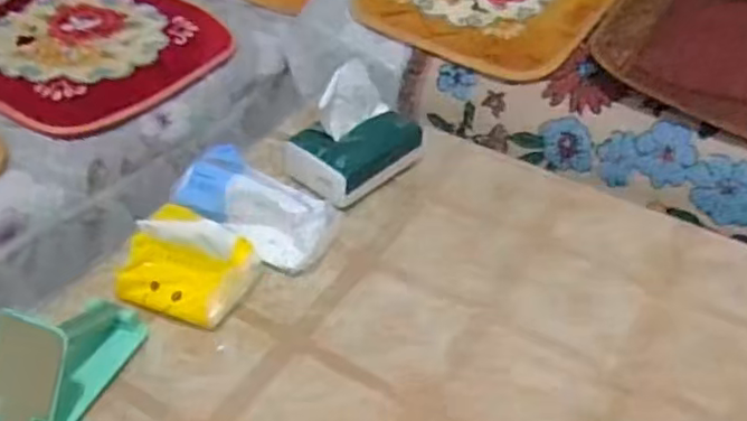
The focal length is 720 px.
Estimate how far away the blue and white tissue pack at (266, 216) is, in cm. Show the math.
Opposite edges: (187, 168), (324, 250)
Real span ≈ 14.7 cm
Span in pixels = √((324 − 187)² + (250 − 168)²) = 160 px
Depth = focal length × real span ÷ span in pixels = 720 × 14.7 ÷ 160 = 66.2 cm
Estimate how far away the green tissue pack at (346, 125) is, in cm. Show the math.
Opposite edges: (288, 175), (380, 92)
Real span ≈ 12.4 cm
Span in pixels = √((380 − 288)² + (175 − 92)²) = 124 px
Depth = focal length × real span ÷ span in pixels = 720 × 12.4 ÷ 124 = 72.0 cm
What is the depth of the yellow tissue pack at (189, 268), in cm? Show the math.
Opposite edges: (131, 235), (252, 286)
Real span ≈ 11.2 cm
Span in pixels = √((252 − 131)² + (286 − 235)²) = 131 px
Depth = focal length × real span ÷ span in pixels = 720 × 11.2 ÷ 131 = 61.6 cm
